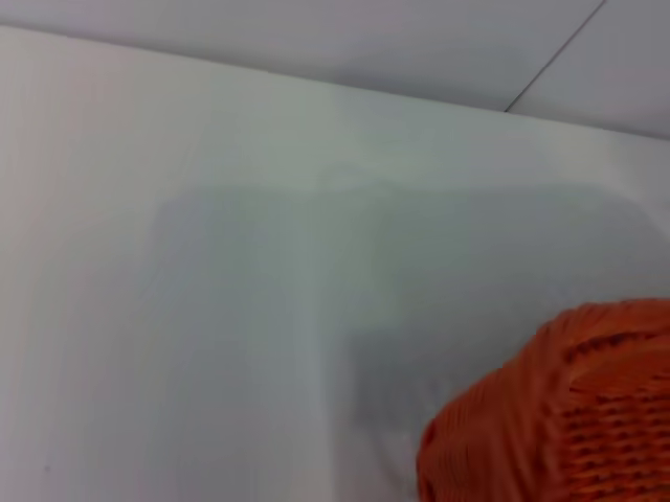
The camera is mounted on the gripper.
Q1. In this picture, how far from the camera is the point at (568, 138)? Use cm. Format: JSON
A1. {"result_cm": 41.7}

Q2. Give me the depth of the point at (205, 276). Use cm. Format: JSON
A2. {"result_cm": 27.2}

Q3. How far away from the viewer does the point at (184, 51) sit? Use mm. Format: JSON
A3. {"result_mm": 333}

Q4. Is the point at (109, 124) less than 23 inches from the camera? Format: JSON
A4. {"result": true}

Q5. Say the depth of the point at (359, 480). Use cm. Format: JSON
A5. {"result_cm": 25.3}

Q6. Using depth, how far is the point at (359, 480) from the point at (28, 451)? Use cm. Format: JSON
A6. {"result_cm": 12.1}

